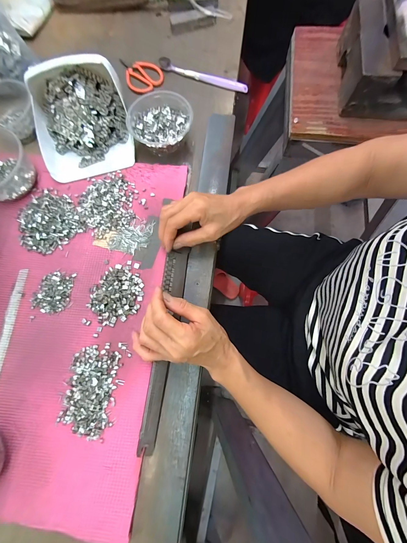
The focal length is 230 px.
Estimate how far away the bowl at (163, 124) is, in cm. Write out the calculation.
Opposite edges: (126, 120), (192, 120)
Actual size ≈ 11.4 cm
Size in pixels = 192 - 126 = 66 px
Distance = focal length · actual size / size in pixels = 230 · 11.4 / 66 = 39.7 cm
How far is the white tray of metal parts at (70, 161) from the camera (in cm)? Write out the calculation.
Opposite edges: (66, 55), (93, 176)
Actual size ≈ 21.2 cm
Size in pixels = √((93 - 66)² + (176 - 55)²) = 124 px
Distance = focal length · actual size / size in pixels = 230 · 21.2 / 124 = 39.3 cm
